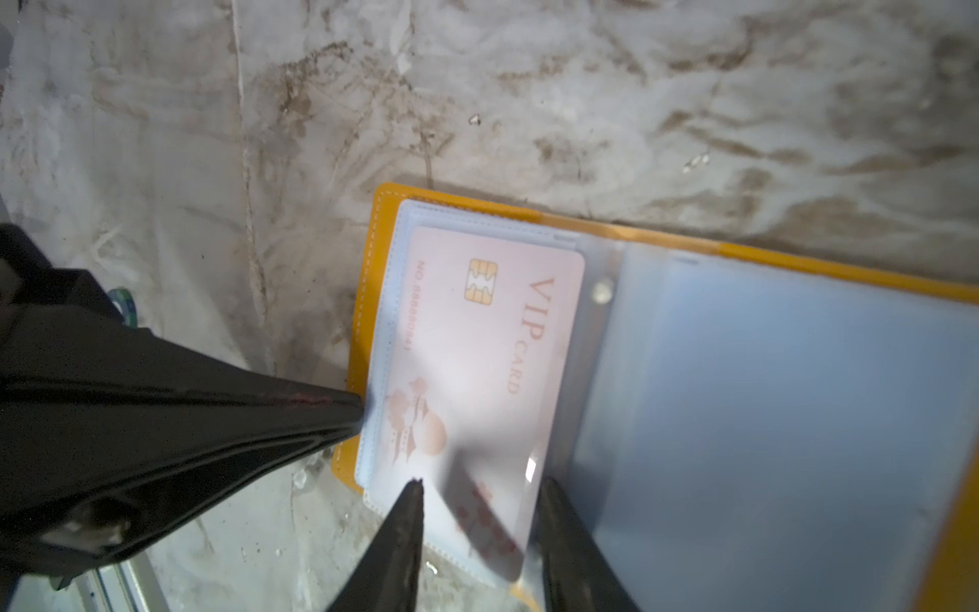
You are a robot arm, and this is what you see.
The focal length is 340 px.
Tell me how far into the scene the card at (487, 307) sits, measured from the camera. roughly 97 mm
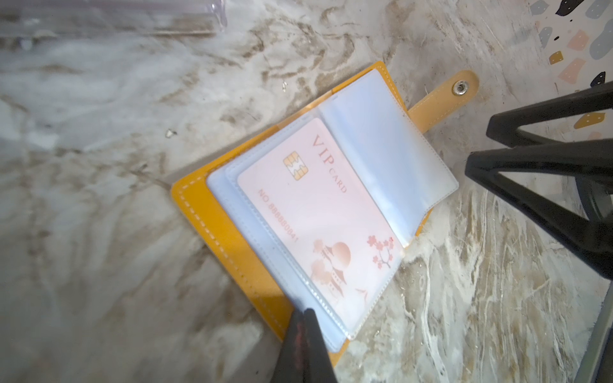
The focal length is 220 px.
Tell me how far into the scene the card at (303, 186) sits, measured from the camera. roughly 102 mm
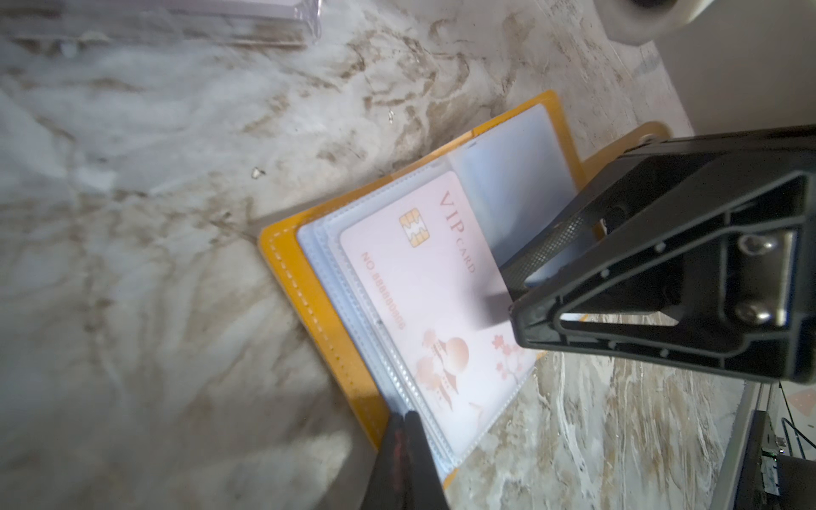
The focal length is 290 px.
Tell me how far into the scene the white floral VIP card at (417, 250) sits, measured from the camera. roughly 102 mm
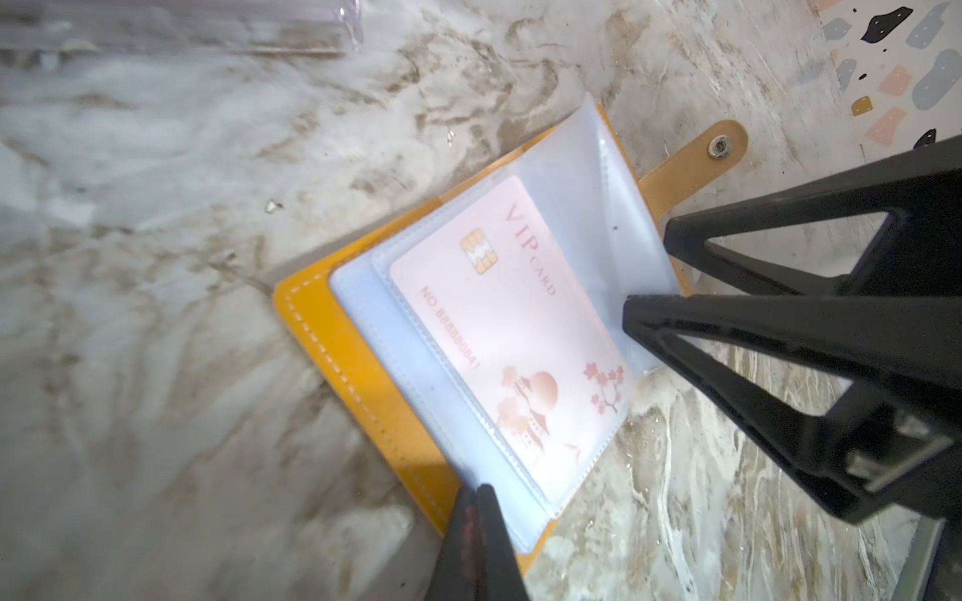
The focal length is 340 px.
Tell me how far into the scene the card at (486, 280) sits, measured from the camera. roughly 103 mm
